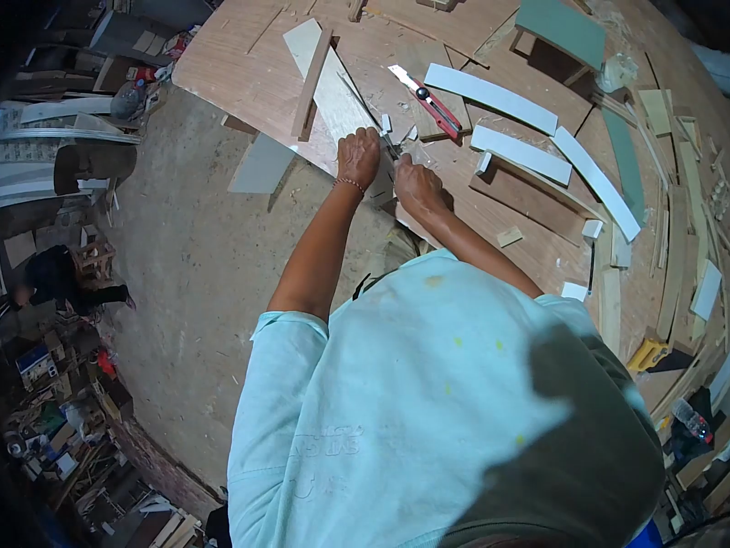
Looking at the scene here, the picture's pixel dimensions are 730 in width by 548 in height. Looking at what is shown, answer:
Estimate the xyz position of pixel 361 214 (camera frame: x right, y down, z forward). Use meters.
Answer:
(-0.020, -0.280, 1.303)

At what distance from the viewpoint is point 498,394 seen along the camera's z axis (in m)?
0.182

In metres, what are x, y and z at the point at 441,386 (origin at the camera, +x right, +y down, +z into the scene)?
(0.059, 0.089, 0.204)

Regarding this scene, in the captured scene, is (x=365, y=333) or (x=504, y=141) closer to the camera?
(x=365, y=333)

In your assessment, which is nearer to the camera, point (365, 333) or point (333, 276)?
point (365, 333)

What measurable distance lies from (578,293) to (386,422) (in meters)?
0.502

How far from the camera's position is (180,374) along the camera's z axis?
188.4 cm

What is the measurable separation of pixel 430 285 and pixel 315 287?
0.130 m

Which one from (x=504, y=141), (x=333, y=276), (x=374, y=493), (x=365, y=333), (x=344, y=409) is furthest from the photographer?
(x=504, y=141)

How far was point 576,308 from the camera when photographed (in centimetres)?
27.1

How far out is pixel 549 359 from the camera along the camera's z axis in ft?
0.605

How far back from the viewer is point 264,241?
4.674 ft

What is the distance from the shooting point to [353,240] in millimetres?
1342

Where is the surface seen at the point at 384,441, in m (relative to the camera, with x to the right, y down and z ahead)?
(0.012, 0.116, 0.170)

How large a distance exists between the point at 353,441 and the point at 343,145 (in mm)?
411

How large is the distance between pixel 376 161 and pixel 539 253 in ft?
1.139

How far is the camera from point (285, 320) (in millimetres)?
264

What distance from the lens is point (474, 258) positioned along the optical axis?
0.348m

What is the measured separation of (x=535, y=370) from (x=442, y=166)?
0.397 metres

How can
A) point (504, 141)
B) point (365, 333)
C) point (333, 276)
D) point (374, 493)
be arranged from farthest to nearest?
point (504, 141)
point (333, 276)
point (365, 333)
point (374, 493)

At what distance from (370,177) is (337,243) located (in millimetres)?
134

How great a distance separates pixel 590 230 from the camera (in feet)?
1.261

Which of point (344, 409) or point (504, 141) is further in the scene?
point (504, 141)
